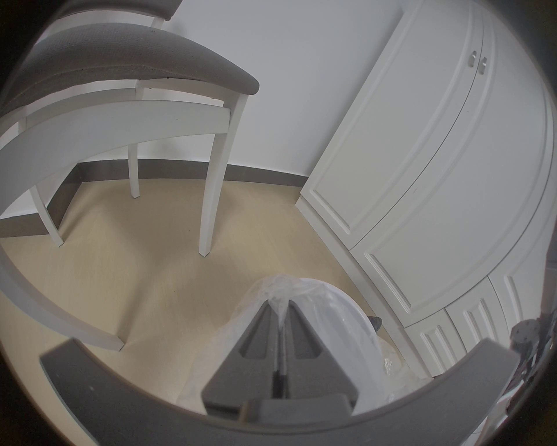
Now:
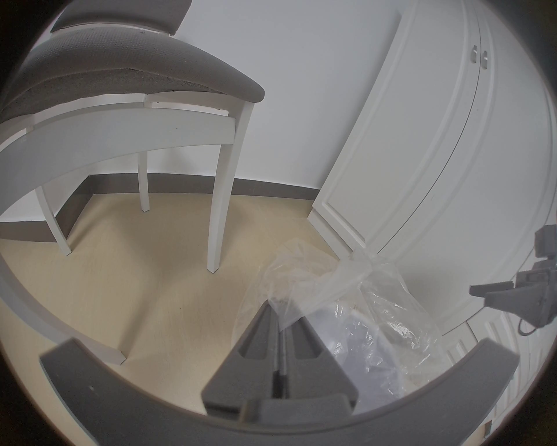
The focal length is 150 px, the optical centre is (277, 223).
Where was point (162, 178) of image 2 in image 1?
[152, 163]
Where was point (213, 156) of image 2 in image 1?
[206, 144]
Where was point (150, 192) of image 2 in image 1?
[140, 178]
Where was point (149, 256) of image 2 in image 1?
[142, 242]
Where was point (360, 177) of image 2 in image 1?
[347, 167]
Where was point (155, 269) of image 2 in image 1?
[149, 255]
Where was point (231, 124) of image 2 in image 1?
[225, 114]
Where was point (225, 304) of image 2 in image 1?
[217, 286]
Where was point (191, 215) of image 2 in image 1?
[182, 201]
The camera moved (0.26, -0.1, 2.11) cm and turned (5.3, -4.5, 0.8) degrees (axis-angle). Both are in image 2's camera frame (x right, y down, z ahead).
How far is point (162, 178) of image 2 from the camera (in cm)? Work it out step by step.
Same point in image 1: (152, 163)
Lens distortion: too large to triangulate
Estimated depth ≈ 52.7 cm
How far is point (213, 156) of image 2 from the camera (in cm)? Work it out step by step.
Same point in image 1: (206, 144)
Lens distortion: too large to triangulate
Estimated depth ≈ 58.5 cm
